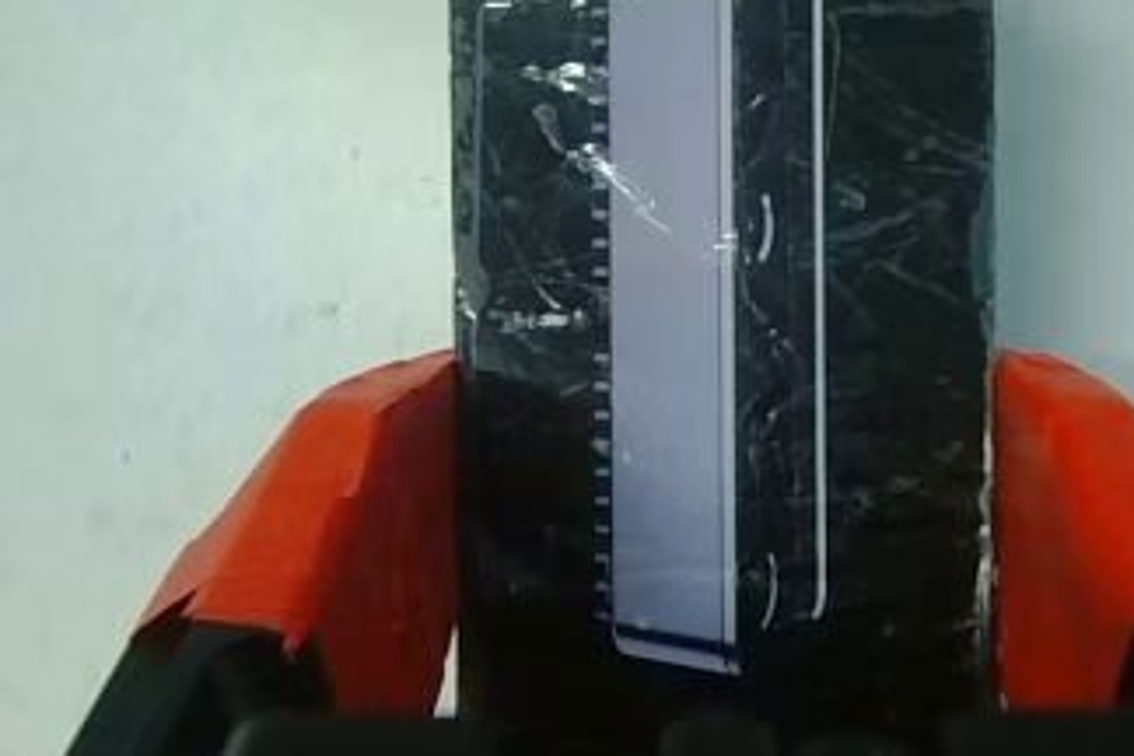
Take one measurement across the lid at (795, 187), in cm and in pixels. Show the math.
True size ≈ 5.7 cm
Edge pixels: (456, 193), (988, 185)
Size in pixels = √((988 − 456)² + (193 − 185)²) = 532 px
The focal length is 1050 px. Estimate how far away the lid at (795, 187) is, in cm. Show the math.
Depth = focal length × true size ÷ size in pixels = 1050 × 5.7 ÷ 532 = 11.2 cm
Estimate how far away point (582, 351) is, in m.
0.115
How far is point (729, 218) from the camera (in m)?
0.112
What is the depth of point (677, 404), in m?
0.113
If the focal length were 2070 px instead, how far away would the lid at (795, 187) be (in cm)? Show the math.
Depth = focal length × true size ÷ size in pixels = 2070 × 5.7 ÷ 532 = 22.2 cm
